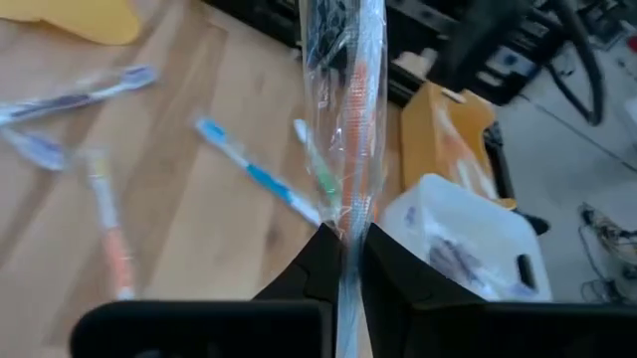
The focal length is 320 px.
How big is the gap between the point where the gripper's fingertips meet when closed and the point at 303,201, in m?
0.247

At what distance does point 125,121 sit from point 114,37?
0.321 feet

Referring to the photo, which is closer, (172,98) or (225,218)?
(225,218)

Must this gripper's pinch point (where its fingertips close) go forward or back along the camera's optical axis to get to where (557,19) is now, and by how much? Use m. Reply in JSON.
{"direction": "forward", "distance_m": 0.073}

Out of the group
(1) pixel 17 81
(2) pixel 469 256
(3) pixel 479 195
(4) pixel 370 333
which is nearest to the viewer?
(4) pixel 370 333

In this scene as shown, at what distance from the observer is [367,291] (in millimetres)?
87

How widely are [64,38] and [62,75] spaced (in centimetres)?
4.5

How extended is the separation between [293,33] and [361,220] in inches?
16.53

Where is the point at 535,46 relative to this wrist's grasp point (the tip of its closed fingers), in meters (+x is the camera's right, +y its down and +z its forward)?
(0.120, -0.099, 0.084)

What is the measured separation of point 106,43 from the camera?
1.059 feet

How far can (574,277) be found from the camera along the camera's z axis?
224.2 centimetres

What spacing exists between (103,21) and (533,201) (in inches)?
111.21

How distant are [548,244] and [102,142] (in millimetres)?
2741

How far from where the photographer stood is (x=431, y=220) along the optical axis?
1.239ft

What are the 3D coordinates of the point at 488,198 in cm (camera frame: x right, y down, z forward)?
(22.1, 2.3, 42.0)

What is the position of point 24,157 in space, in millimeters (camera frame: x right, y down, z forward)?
(-227, -18, 248)

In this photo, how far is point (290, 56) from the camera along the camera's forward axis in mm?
456

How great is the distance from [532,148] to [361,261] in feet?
11.009

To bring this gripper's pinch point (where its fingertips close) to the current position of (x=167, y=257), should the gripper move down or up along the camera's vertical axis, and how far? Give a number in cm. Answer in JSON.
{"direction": "down", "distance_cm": 4.5}

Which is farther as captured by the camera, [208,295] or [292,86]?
[292,86]

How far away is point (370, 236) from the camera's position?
0.092 m

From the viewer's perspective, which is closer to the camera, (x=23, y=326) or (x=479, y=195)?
(x=23, y=326)

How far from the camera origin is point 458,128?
1.757 feet

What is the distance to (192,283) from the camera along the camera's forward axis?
26.9 cm

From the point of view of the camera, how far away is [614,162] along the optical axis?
12.112 feet

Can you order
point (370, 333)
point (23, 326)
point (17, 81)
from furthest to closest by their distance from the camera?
point (17, 81), point (23, 326), point (370, 333)

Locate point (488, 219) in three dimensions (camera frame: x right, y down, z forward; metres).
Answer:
(0.217, 0.049, 0.412)
